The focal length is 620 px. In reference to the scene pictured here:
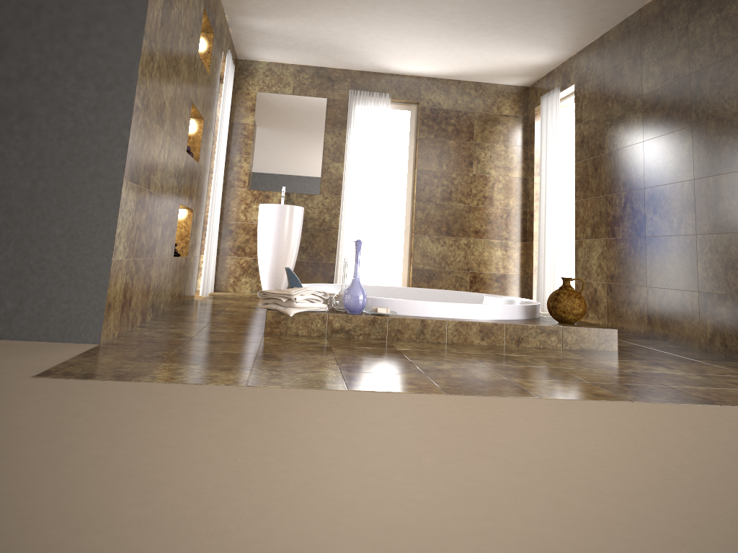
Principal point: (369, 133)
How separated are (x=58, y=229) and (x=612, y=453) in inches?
91.7

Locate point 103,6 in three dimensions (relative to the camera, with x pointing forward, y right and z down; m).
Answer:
(2.94, -1.25, -0.60)

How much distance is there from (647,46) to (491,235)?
286cm

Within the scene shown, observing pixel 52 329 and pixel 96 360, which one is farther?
pixel 52 329

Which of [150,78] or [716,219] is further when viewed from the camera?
[716,219]

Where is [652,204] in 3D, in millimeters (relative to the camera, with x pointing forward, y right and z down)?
(4515, 2056, 513)

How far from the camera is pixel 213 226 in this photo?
5.60m

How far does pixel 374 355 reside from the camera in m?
2.85

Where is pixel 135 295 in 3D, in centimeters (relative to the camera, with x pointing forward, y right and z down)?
(321, -120, 84)

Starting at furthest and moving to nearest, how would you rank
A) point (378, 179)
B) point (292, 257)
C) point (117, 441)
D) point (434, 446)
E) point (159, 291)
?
point (378, 179) > point (292, 257) > point (159, 291) > point (434, 446) > point (117, 441)

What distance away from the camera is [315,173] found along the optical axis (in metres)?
6.74

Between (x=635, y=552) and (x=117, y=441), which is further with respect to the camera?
(x=117, y=441)

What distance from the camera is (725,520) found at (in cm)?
116

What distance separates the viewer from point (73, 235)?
274 cm

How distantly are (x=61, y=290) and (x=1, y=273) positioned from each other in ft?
0.87

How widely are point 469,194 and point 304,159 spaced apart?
1863 mm

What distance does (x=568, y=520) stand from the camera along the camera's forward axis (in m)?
1.11

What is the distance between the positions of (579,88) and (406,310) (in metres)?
3.24

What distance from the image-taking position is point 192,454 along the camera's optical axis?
1.33 m

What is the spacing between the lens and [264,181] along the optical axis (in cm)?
666

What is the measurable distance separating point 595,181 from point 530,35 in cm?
142

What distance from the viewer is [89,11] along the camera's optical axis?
293 centimetres

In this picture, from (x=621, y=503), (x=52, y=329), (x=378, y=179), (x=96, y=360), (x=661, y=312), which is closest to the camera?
(x=621, y=503)
